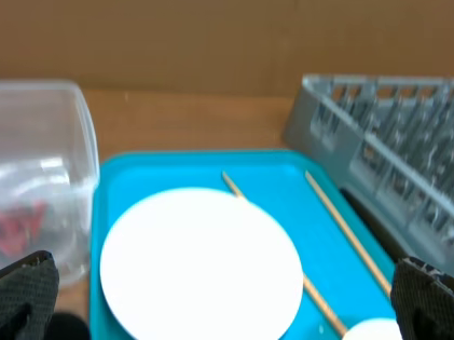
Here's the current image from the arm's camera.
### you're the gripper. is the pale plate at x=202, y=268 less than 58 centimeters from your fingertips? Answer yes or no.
Yes.

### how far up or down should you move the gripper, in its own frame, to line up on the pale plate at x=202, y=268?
Down by 18.0 centimeters.

